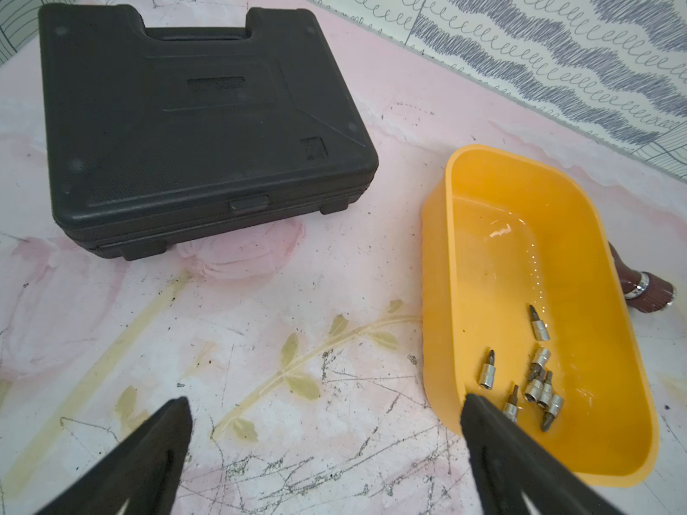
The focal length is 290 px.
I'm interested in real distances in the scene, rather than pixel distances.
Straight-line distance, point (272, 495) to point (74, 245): 22.5 cm.
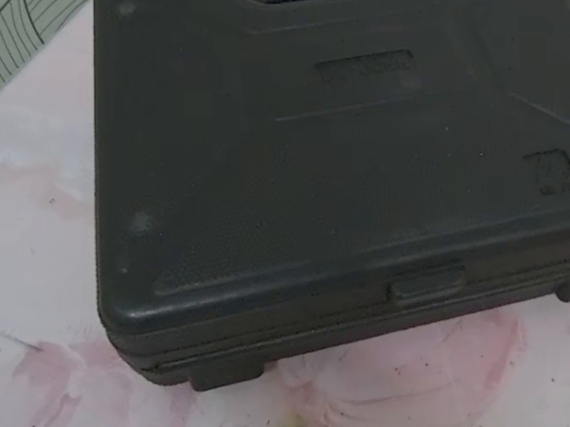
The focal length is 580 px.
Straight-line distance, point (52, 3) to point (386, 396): 35.1 cm.
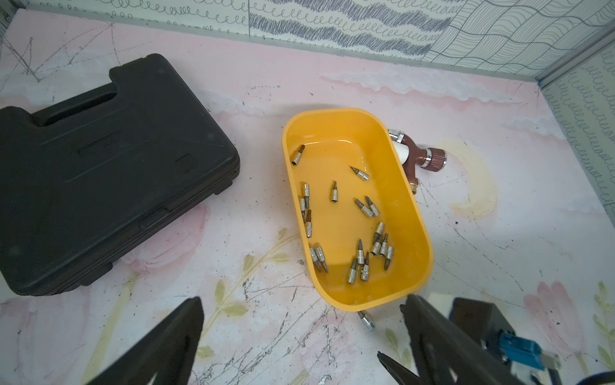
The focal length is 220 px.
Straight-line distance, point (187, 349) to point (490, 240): 47.3 cm.
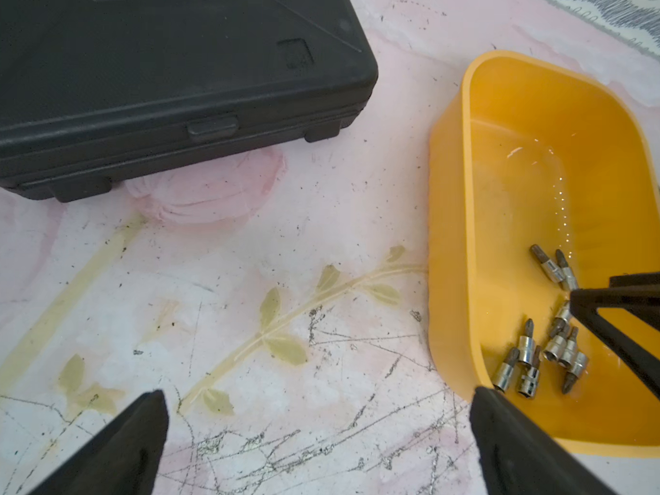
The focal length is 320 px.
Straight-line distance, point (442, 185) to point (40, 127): 23.6 cm.
